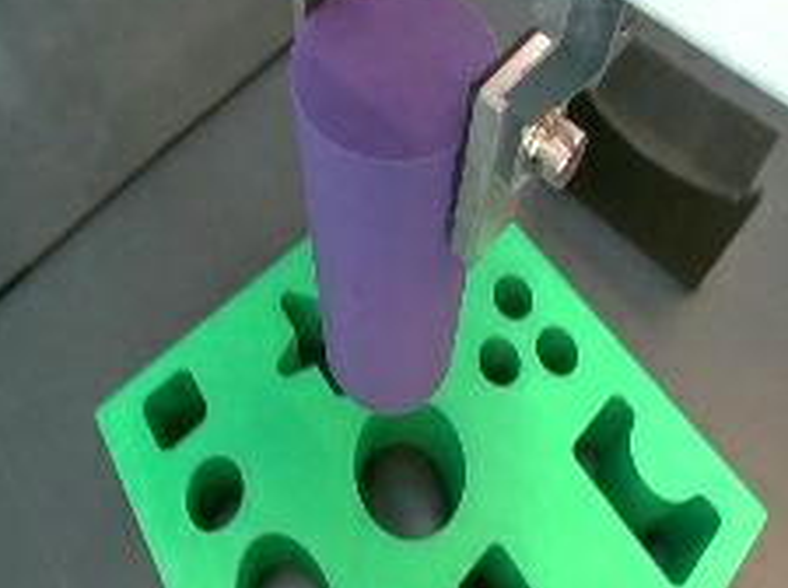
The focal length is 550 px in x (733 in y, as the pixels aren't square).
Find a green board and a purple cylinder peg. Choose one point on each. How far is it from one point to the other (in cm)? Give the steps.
Green board: at (597, 526), depth ≈ 24.8 cm
Purple cylinder peg: at (383, 75), depth ≈ 13.4 cm
Offset across the image ≈ 16.1 cm
Depth offset = 24.8 − 13.4 = 11.4 cm
Distance = √(offset across the image² + depth offset²) = √(16.1² + 11.4²) = 19.7 cm
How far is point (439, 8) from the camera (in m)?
0.15
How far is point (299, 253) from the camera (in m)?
0.31
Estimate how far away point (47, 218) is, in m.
0.36
